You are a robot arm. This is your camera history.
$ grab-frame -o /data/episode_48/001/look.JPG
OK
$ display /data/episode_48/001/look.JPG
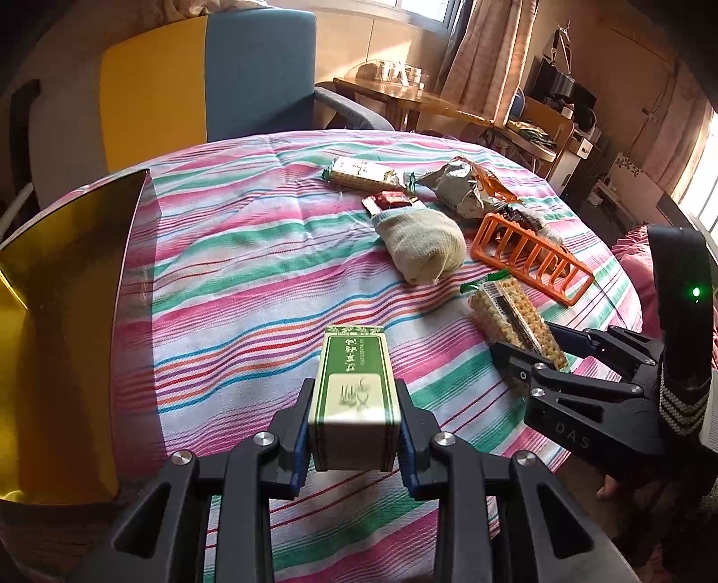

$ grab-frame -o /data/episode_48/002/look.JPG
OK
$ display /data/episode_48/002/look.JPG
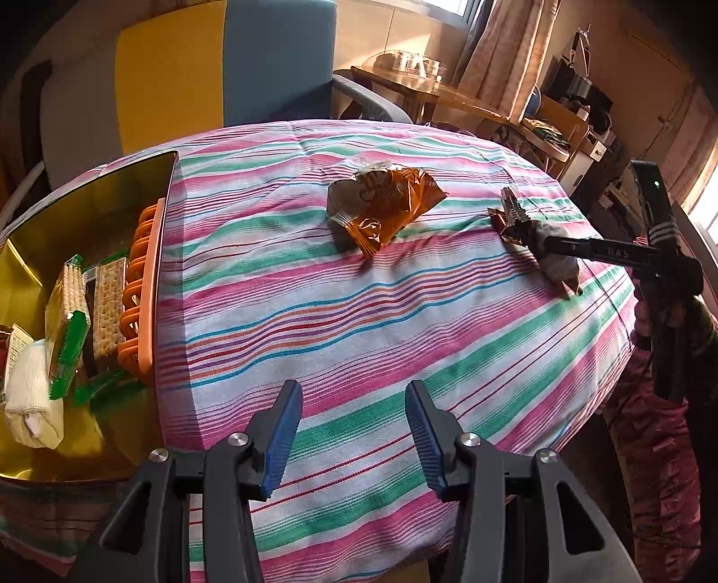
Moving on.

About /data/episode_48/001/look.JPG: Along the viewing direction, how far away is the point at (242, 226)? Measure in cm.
22.1 cm
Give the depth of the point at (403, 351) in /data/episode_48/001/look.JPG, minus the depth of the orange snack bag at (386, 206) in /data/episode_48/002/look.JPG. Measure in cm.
-4.7 cm
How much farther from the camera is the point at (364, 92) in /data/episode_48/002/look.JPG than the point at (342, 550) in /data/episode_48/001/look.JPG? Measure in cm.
50.6 cm
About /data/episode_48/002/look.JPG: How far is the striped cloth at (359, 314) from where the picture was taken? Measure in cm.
18.9 cm
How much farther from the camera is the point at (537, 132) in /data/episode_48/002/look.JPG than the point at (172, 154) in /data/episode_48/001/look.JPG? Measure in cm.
70.4 cm
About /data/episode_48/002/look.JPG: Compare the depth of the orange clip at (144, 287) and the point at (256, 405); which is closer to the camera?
The orange clip at (144, 287)
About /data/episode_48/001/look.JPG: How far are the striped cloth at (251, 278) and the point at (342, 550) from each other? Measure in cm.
18.3 cm
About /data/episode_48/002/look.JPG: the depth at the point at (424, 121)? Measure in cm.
89.9 cm
